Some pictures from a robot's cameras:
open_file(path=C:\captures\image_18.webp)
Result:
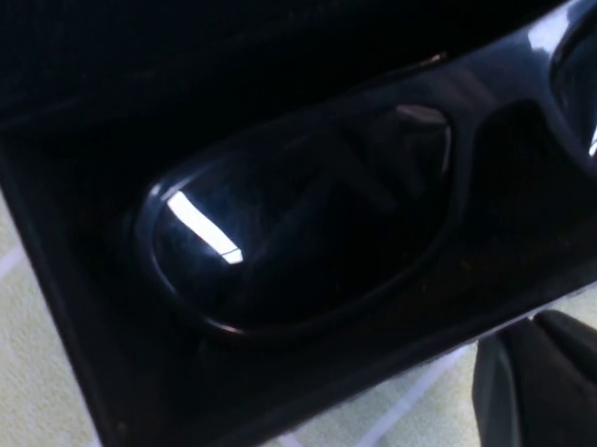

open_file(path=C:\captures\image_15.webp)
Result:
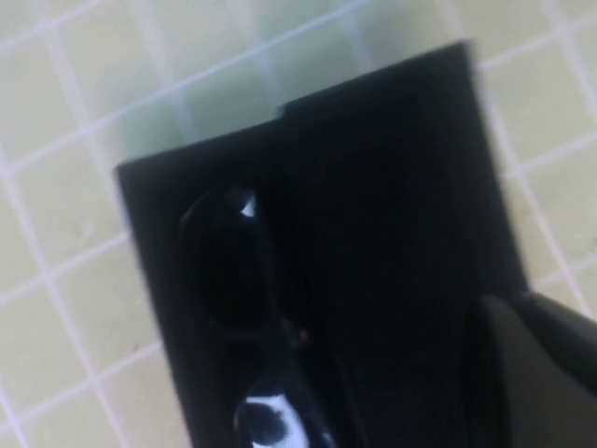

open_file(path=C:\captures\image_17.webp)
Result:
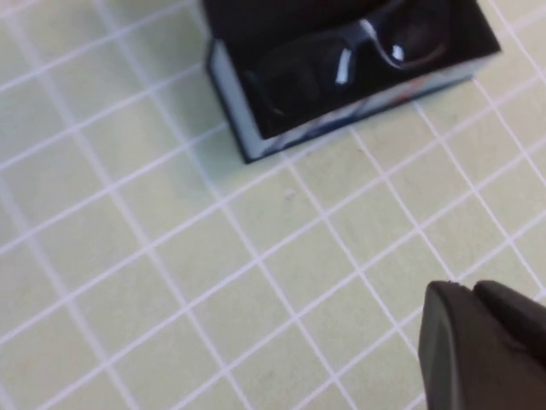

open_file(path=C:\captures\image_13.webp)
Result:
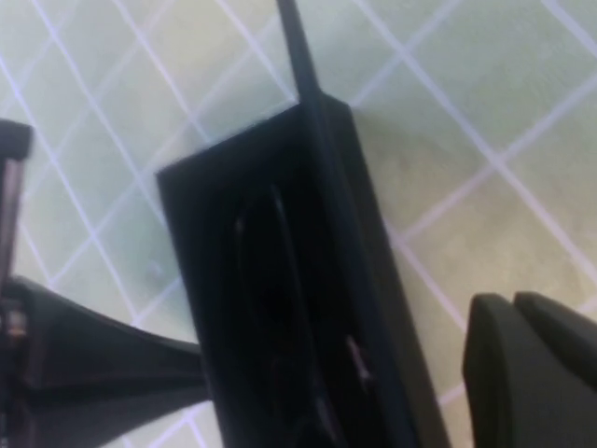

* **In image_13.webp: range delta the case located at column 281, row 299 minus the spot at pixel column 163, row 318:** -8 centimetres
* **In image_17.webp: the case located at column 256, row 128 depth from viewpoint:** 28 centimetres
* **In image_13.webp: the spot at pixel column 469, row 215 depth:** 20 centimetres
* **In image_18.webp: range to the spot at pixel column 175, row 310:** 10 centimetres
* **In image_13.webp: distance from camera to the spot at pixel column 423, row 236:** 21 centimetres
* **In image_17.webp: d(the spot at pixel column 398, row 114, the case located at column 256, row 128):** 11 centimetres
